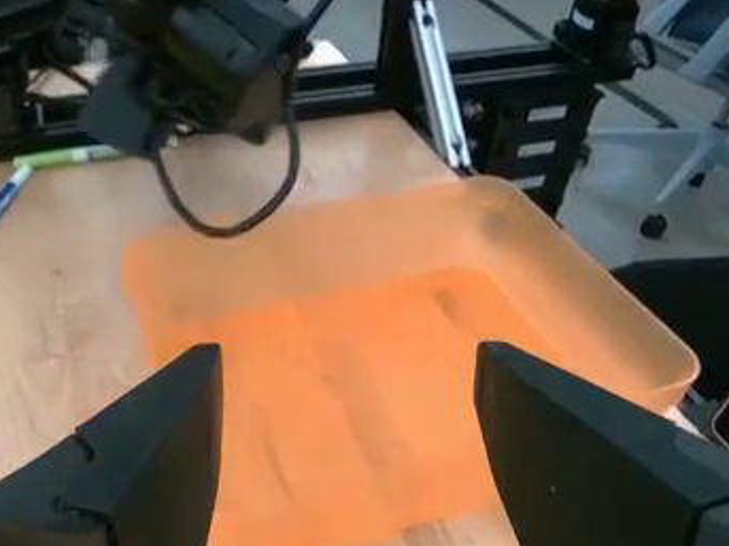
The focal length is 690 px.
(1) Estimate the camera's range to the spot at pixel (392, 115). [inches] Digits only.
Solution: 26.0
(2) Could you estimate how far the spot at pixel (657, 126) is from the camera (inches)? Digits only.
Solution: 96.7
(3) Range to the spot at pixel (385, 430) (inches)? Digits only.
Solution: 14.9
(4) What's the depth of the spot at pixel (260, 198) in this frame (inches)? Digits only.
Solution: 21.1
(5) Work out how far the spot at pixel (383, 145) is from the spot at pixel (392, 115). [inches] Digits only.
Solution: 2.4
(6) Seen from the camera, which is farther off, the spot at pixel (281, 430) or the spot at pixel (383, 145)?
Solution: spot at pixel (383, 145)
(7) Along the viewing direction, how far away is the spot at pixel (687, 236) (inches)? Digits only.
Solution: 77.7
